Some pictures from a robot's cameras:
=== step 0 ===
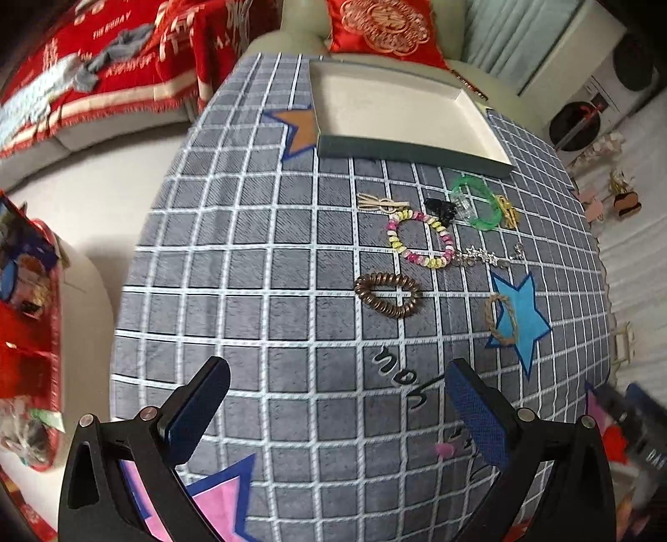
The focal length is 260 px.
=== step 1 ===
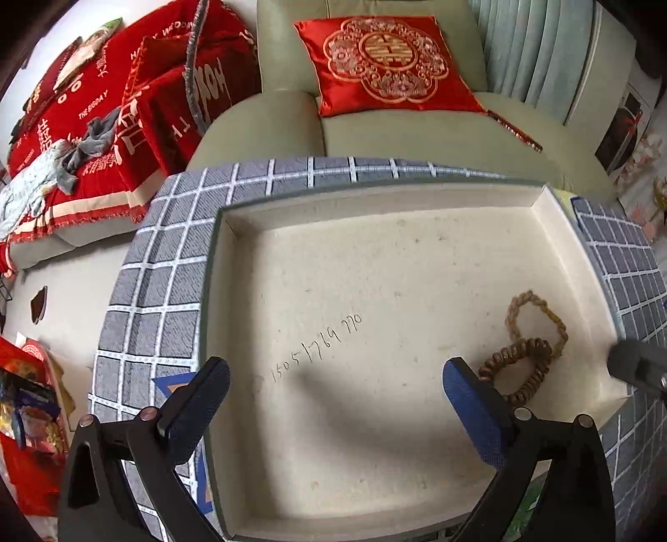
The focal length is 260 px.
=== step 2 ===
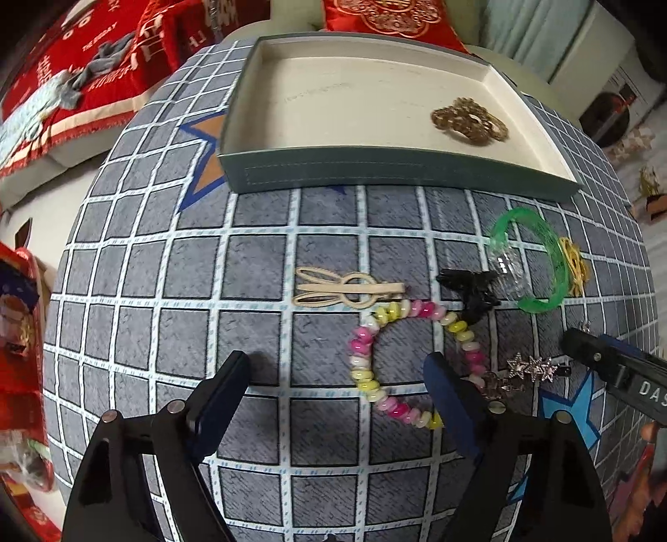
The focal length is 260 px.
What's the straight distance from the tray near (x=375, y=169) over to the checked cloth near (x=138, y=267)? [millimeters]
159 mm

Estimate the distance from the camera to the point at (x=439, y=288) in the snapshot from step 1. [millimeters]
163 mm

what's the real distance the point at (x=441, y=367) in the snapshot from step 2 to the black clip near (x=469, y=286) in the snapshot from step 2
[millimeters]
55 mm

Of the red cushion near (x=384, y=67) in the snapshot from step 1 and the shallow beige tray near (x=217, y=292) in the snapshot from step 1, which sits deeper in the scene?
The red cushion

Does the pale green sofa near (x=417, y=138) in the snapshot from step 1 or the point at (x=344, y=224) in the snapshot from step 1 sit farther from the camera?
The pale green sofa near (x=417, y=138) in the snapshot from step 1

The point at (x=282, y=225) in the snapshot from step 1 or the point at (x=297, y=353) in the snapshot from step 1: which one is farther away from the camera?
The point at (x=282, y=225) in the snapshot from step 1

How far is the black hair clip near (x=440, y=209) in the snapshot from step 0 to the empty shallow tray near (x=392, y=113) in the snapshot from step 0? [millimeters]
177 mm

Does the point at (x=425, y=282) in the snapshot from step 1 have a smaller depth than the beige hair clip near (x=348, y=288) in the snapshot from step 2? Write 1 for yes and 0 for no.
0

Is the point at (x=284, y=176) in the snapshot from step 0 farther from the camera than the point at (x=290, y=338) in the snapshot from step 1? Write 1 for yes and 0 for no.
1

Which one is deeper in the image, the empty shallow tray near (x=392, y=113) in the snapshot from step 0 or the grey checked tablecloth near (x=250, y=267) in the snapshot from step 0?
The empty shallow tray

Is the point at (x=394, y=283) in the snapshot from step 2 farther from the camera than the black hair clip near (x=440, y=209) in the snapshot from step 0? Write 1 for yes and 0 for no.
0

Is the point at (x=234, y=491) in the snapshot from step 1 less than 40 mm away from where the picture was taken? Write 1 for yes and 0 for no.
0

